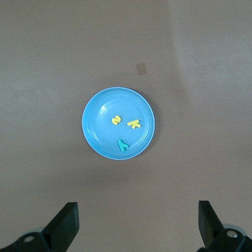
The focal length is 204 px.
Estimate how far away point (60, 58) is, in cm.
55.6
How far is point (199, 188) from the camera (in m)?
0.591
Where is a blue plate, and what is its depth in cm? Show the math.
Location: (95, 141)
Opposite edges: (81, 123), (154, 123)
Apparent span = 154 − 81 = 73 px
Physical span ≈ 19.8 cm
Depth = focal length × physical span / apparent span = 204 × 19.8 / 73 = 55.3 cm
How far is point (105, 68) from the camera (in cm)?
55.5
